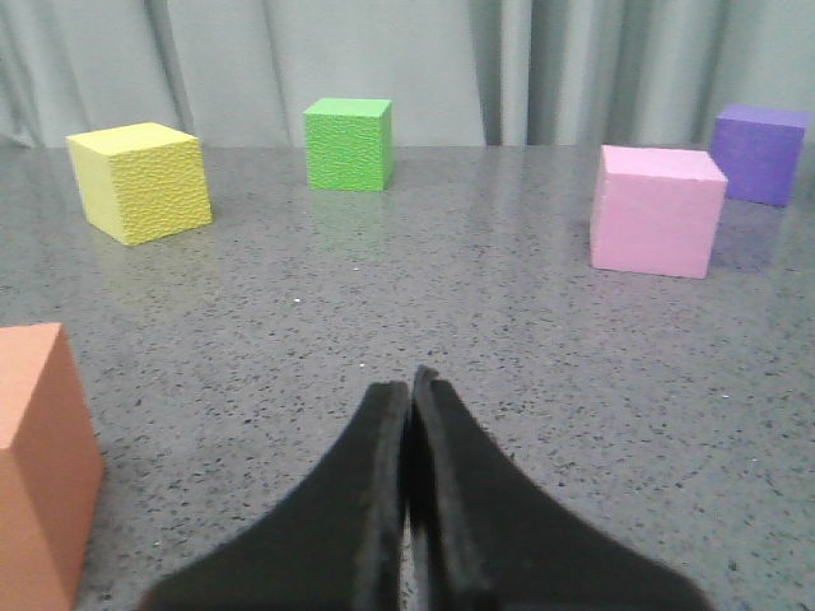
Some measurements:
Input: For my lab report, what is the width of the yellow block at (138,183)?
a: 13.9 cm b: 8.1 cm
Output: b
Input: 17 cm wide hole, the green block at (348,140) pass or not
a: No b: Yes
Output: b
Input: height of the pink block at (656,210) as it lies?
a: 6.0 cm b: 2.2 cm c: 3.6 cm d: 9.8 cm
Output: a
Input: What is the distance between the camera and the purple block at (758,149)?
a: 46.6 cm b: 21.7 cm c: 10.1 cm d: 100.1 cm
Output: a
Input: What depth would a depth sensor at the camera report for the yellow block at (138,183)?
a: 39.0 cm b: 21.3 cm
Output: a
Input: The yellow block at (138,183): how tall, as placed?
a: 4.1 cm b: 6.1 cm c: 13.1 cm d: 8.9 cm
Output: b
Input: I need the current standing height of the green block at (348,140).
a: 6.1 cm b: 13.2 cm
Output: a
